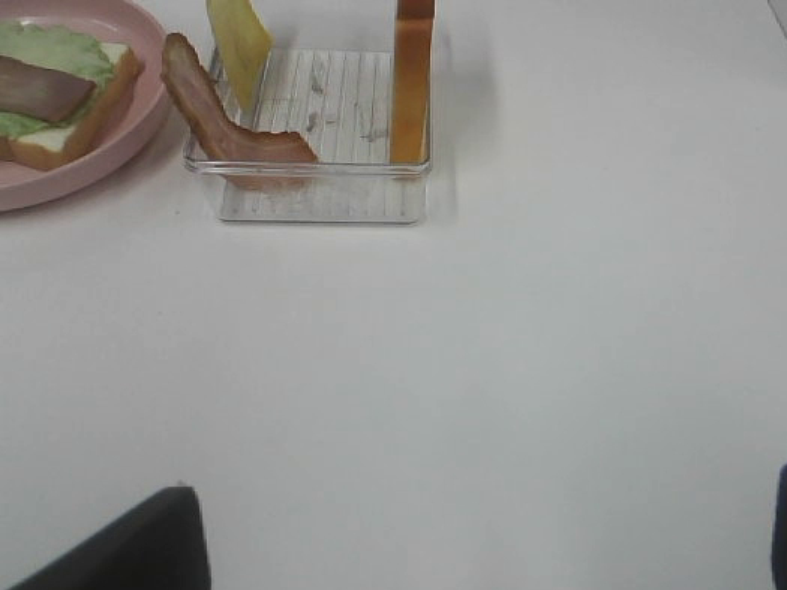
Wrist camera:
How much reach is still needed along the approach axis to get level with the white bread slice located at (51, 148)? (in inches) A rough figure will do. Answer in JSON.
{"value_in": 14}
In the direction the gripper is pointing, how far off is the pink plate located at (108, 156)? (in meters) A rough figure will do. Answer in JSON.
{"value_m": 0.34}
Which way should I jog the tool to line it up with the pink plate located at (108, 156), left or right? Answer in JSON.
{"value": "left"}
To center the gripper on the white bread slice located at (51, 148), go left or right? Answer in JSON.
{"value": "left"}
